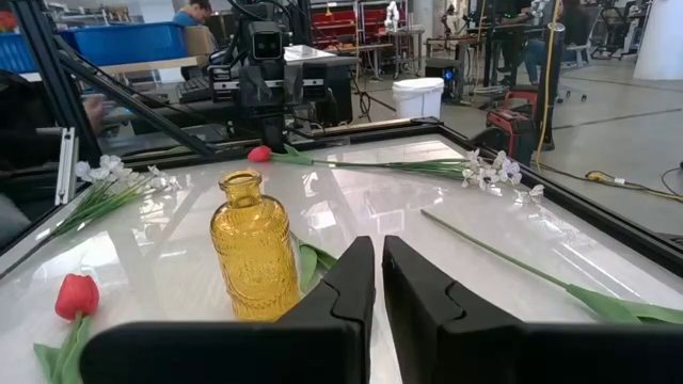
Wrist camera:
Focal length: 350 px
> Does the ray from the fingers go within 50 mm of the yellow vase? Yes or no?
no
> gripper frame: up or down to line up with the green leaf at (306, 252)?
down
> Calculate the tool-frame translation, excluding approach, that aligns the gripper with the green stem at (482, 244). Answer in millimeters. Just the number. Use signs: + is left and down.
[-135, 123]
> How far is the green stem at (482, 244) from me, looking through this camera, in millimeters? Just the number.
365
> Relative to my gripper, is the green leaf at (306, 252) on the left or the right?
left
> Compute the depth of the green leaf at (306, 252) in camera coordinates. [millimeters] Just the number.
386
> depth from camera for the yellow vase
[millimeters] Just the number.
265
